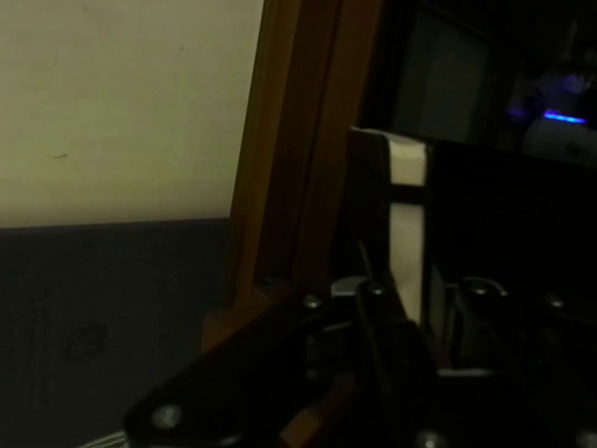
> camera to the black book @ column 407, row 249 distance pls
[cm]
approx. 14.7 centimeters
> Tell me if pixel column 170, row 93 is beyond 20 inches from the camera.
no
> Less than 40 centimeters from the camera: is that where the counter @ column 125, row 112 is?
yes
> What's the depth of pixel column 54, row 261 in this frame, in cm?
approx. 25.2 centimeters
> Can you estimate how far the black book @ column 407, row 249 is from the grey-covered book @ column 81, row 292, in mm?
approx. 200 millimeters
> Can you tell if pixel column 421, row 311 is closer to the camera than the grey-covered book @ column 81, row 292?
yes
